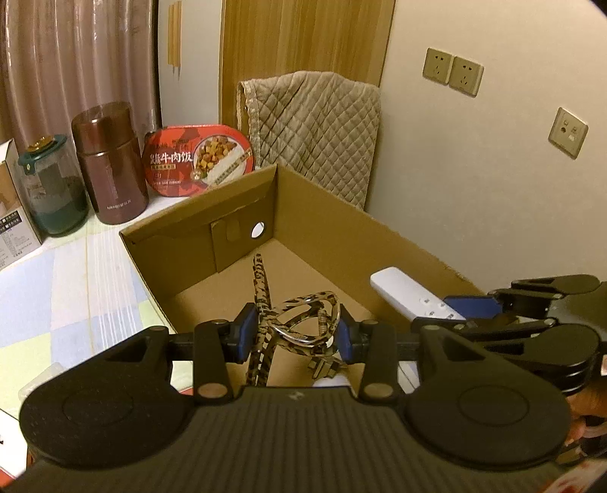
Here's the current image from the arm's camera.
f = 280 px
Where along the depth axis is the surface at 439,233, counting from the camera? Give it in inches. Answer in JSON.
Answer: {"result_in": 30.7}
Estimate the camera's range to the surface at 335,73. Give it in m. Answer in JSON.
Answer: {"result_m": 0.600}
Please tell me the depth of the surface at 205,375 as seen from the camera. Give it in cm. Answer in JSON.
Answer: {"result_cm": 6.7}
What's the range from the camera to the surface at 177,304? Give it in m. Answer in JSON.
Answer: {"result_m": 0.333}
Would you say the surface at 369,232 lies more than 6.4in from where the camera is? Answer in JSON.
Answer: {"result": true}
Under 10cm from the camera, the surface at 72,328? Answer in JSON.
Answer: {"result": false}
